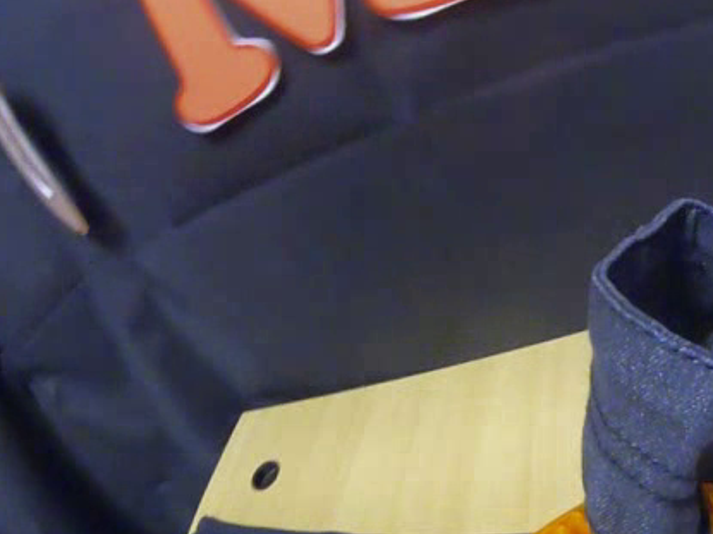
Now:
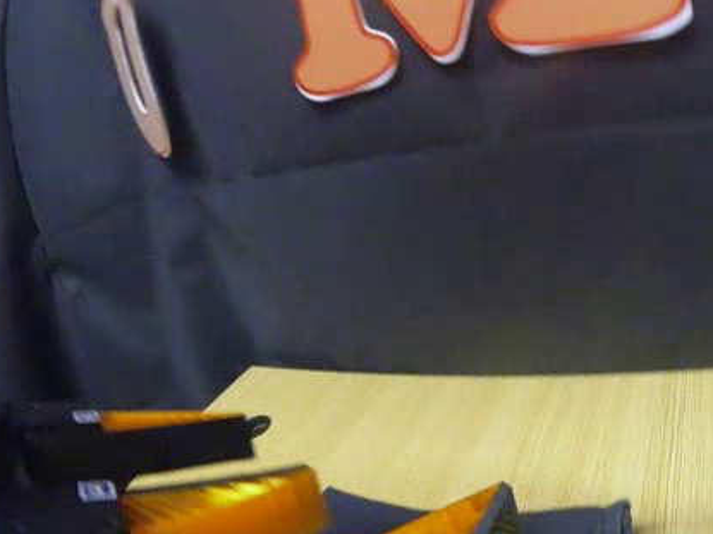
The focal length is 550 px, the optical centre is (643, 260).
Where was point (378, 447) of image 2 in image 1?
[389, 462]
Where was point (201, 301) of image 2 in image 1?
[173, 364]
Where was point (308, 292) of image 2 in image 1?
[267, 328]
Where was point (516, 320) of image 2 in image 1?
[487, 299]
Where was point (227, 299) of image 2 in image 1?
[196, 354]
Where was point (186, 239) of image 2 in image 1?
[137, 307]
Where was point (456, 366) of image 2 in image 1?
[441, 362]
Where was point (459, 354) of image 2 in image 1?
[440, 349]
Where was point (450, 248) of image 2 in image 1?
[396, 243]
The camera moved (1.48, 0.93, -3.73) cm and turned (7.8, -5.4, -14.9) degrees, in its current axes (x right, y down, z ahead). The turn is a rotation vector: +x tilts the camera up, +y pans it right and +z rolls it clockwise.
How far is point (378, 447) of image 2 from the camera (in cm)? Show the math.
Same point in image 1: (389, 462)
Lens distortion: too large to triangulate
Depth by eye ≈ 52.2 cm
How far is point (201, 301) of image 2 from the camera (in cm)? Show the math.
Same point in image 1: (173, 364)
Lens distortion: too large to triangulate
Depth by eye ≈ 65.6 cm
